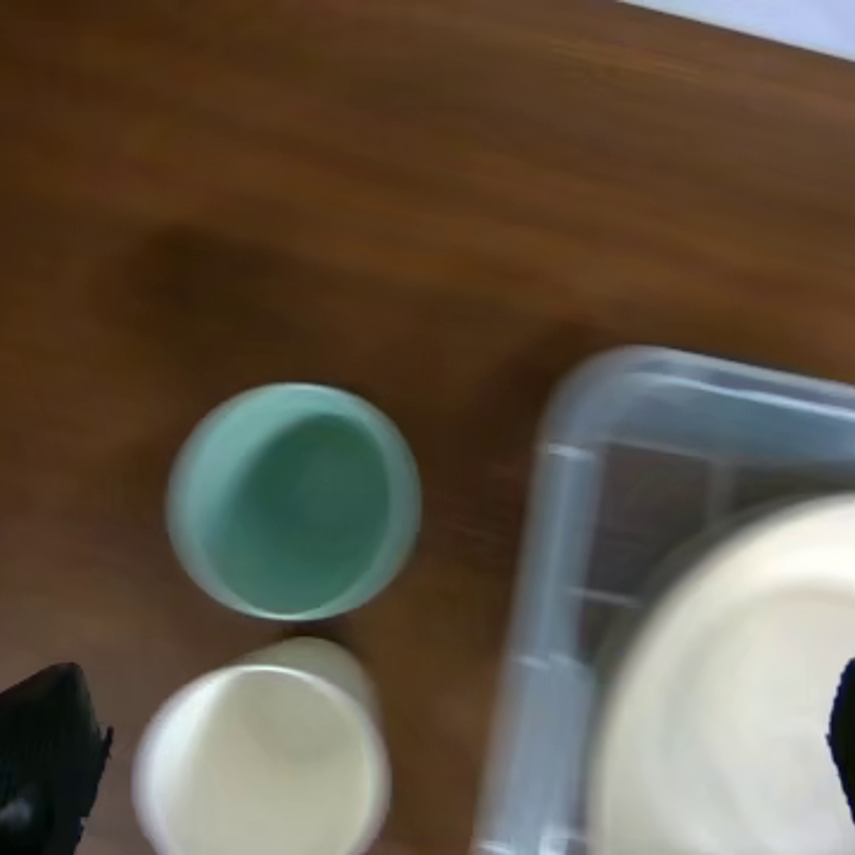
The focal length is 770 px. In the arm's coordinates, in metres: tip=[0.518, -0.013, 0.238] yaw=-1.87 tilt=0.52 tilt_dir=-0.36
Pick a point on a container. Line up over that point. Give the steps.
Container: at (692, 438)
Spot straight below the gripper: (453, 542)
Gap right in the image ≈ 0.105 m
Gap up in the image ≈ 0.048 m
Image right, in the arm's axes = (cos(yaw), sin(yaw)) = (cos(-1.87), sin(-1.87)) = (-0.295, -0.956)
Image up, in the arm's axes = (-sin(yaw), cos(yaw)) = (0.956, -0.295)
Move = gap right · image right + gap up · image up = 0.105 · (-0.295, -0.956) + 0.048 · (0.956, -0.295) = (0.015, -0.115) m
New position = tip + move = (0.518, -0.013) + (0.015, -0.115) = (0.533, -0.128) m
Length of the move = √(0.015² + (-0.115)²) = 0.116 m
Lined up before moving (within 0.02 m)? 0.116 ≥ 0.02, so no
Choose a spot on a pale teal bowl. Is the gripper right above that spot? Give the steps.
Pale teal bowl: at (295, 485)
Spot straight below the gripper: (453, 542)
Gap right in the image ≈ -0.068 m
Gap up in the image ≈ 0.025 m
Image right, in the arm's axes = (cos(yaw), sin(yaw)) = (cos(-1.87), sin(-1.87)) = (-0.295, -0.956)
Image up, in the arm's axes = (-sin(yaw), cos(yaw)) = (0.956, -0.295)
Move = gap right · image right + gap up · image up = -0.068 · (-0.295, -0.956) + 0.025 · (0.956, -0.295) = (0.044, 0.058) m
New position = tip + move = (0.518, -0.013) + (0.044, 0.058) = (0.562, 0.045) m
Length of the move = √(0.044² + 0.058²) = 0.073 m
Lined up (within 0.02 m)? 0.073 ≥ 0.02, so no
